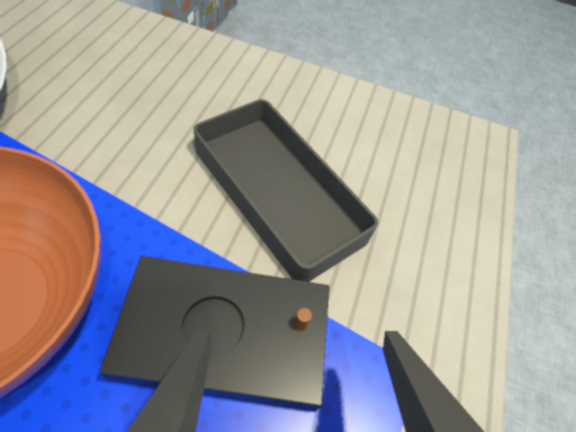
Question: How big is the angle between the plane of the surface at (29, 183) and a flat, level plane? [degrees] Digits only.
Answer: 60

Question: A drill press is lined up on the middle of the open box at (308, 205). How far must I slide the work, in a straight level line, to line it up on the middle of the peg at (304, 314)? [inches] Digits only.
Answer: 4

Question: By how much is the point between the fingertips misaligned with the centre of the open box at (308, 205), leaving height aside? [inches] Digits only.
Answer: 5

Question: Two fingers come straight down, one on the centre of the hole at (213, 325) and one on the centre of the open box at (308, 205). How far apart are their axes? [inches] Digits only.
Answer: 4

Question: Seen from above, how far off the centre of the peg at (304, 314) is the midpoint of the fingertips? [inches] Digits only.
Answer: 1

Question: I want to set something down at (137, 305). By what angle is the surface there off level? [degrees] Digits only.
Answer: 0

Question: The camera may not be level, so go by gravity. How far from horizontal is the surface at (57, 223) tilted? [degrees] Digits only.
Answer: 45

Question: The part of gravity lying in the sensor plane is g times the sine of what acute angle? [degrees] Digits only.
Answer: 34

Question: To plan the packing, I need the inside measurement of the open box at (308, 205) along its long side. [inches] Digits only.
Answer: 5

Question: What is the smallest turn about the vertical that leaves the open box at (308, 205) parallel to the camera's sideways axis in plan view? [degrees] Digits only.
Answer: 54

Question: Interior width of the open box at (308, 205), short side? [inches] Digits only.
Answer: 2

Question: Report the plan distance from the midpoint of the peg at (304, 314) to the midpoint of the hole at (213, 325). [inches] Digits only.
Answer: 2

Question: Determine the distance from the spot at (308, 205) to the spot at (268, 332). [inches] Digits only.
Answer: 4

